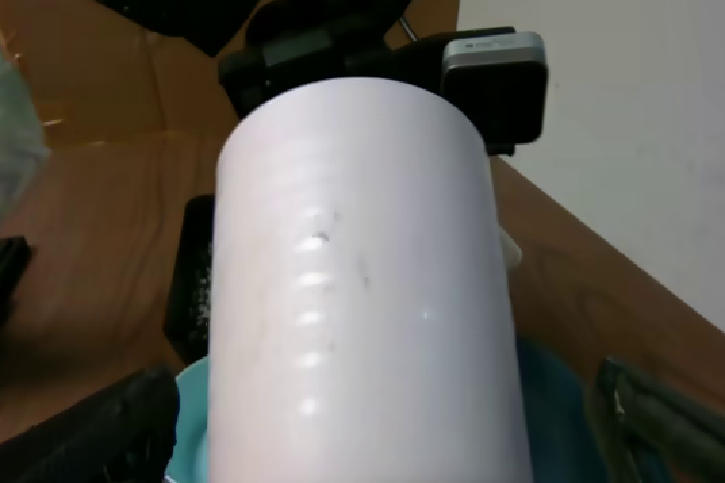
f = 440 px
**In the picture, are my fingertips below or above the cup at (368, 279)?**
Below.

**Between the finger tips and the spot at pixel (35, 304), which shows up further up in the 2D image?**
The spot at pixel (35, 304).

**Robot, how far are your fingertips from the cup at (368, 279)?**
Roughly 33 millimeters.

